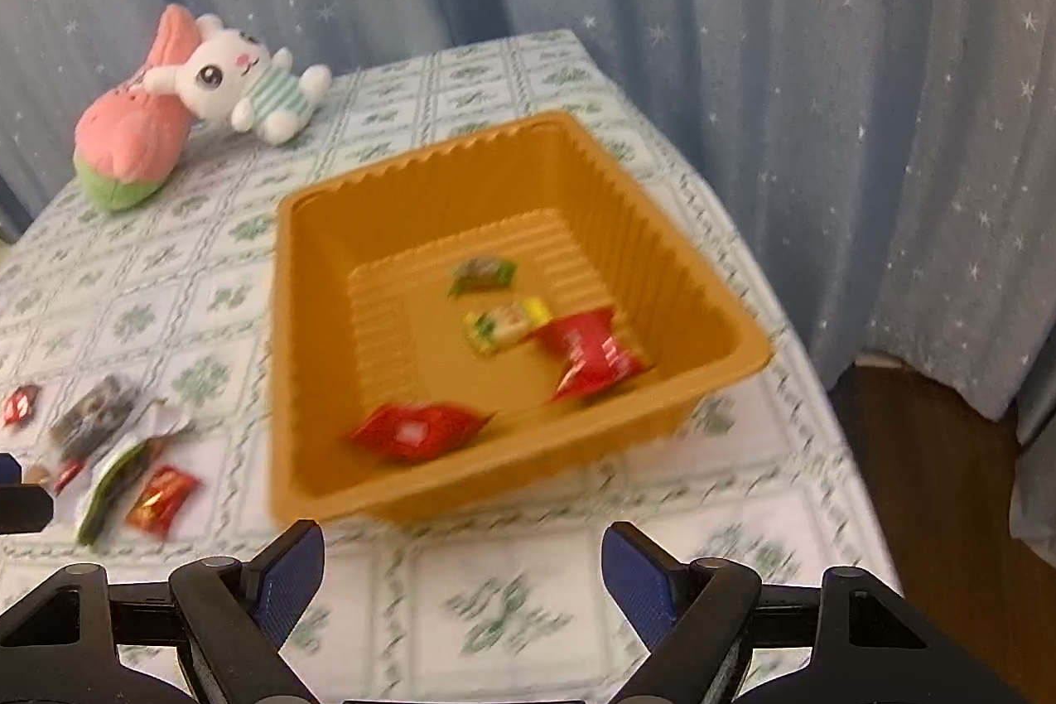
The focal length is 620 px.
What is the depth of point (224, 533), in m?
0.313
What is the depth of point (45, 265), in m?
0.614
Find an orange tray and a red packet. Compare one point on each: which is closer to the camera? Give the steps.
Orange tray: pixel (365, 332), depth: about 39.1 cm
Red packet: pixel (412, 433), depth: about 29.4 cm
Comparison: 29.4 < 39.1
Closer: red packet
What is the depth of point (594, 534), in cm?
26.6
